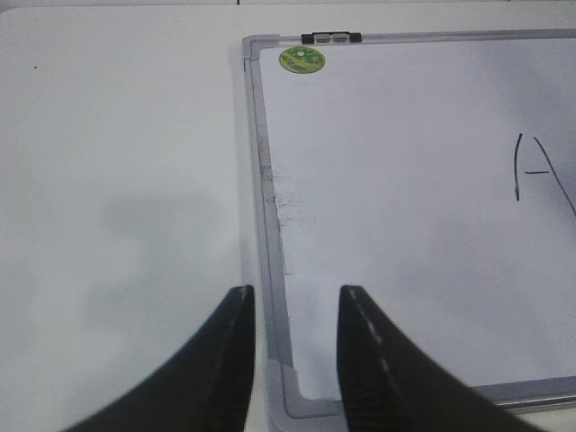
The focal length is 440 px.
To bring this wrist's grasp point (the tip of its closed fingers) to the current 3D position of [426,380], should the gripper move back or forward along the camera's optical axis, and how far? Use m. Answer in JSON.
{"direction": "back", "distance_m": 0.046}

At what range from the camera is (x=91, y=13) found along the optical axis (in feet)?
1.909

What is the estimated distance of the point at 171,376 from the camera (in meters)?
0.076

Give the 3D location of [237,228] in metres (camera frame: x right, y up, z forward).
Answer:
(-0.043, -0.023, 0.375)

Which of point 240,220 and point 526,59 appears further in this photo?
point 526,59

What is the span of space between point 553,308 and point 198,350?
0.333 metres

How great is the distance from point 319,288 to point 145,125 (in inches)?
9.86

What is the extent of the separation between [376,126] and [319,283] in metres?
0.193

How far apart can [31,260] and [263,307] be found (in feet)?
0.612

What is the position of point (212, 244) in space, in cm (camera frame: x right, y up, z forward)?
(-6.2, -3.6, 36.4)

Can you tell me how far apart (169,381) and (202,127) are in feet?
1.310

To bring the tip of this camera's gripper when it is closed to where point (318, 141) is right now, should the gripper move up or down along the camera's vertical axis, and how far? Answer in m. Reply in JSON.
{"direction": "up", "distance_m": 0.091}

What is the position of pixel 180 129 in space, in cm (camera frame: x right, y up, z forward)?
(-10.9, 7.3, 45.0)

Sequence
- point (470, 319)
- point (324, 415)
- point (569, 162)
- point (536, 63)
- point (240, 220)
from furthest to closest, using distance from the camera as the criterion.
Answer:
point (536, 63) → point (569, 162) → point (240, 220) → point (470, 319) → point (324, 415)

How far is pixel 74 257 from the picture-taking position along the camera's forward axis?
35.3cm

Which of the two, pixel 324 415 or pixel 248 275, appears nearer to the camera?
pixel 324 415

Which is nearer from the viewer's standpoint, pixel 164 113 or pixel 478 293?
pixel 478 293

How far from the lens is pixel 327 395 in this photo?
11.36 inches

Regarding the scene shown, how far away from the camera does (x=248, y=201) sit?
1.294ft

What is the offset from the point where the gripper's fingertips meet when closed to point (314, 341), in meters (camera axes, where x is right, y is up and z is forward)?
(0.016, -0.067, 0.191)

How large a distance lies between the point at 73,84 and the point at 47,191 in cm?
15.5

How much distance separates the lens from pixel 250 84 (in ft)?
1.620

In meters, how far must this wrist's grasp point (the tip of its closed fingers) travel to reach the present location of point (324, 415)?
0.190

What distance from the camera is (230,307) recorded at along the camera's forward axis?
0.102m

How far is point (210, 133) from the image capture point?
44.8cm

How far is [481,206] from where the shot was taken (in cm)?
39.2

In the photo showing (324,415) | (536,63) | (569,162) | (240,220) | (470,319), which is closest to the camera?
(324,415)
